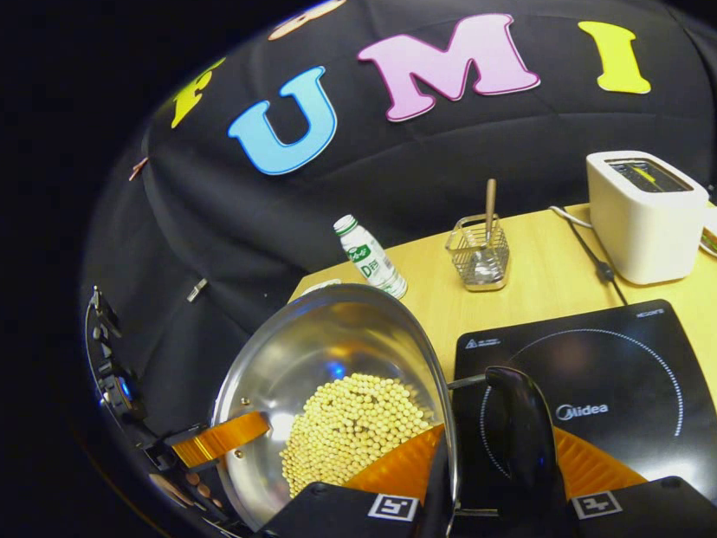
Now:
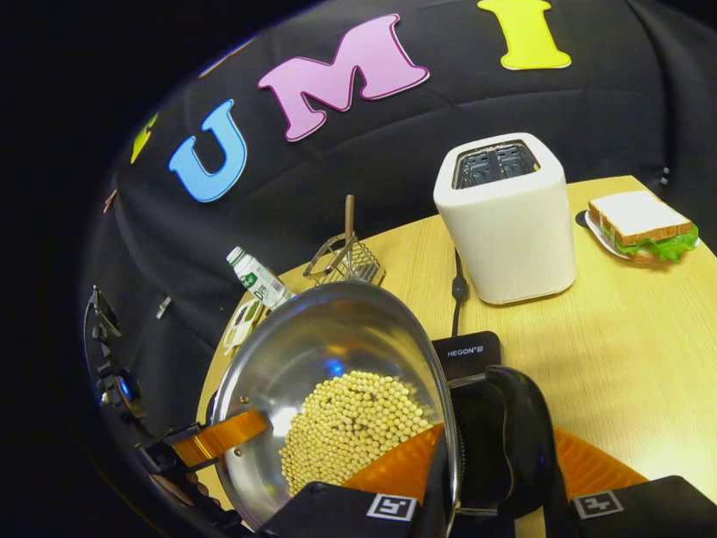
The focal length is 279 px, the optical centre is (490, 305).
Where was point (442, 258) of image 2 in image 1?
[567, 247]
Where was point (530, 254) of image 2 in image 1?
[680, 245]
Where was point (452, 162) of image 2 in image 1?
[604, 166]
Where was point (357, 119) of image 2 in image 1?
[463, 111]
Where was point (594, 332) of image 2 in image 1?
[711, 305]
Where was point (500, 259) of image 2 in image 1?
[662, 247]
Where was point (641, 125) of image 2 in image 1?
[696, 148]
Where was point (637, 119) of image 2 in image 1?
[694, 143]
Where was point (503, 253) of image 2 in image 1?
[666, 242]
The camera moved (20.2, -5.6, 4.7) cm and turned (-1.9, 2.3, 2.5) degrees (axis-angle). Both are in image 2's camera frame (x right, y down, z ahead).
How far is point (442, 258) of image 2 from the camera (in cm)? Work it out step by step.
Match in image 1: (567, 247)
Lens distortion: too large to triangulate
Estimated depth: about 44.4 cm
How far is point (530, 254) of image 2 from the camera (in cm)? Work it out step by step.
Match in image 1: (680, 245)
Lens distortion: too large to triangulate
Estimated depth: about 26.7 cm
